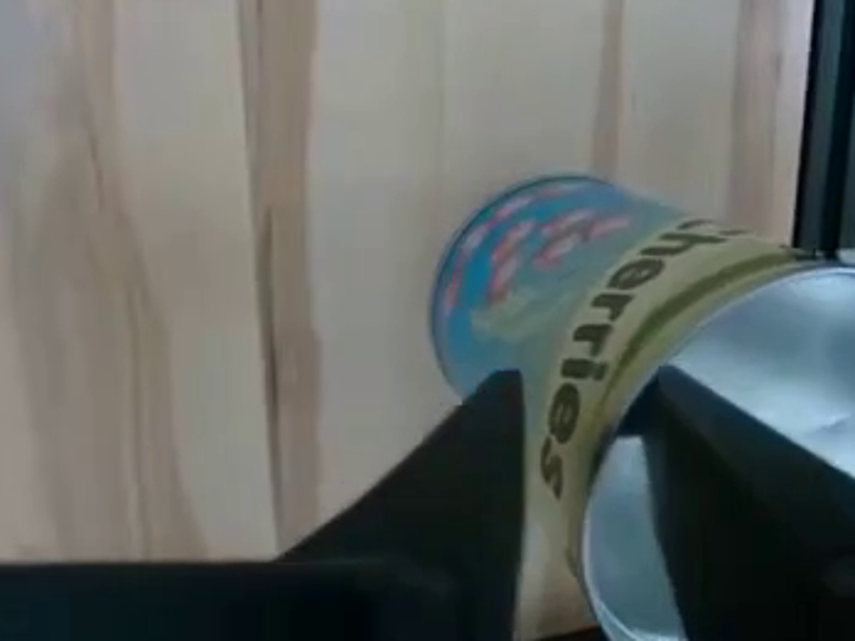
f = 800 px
The gap from the gripper tips to the can is around 1.9 inches.
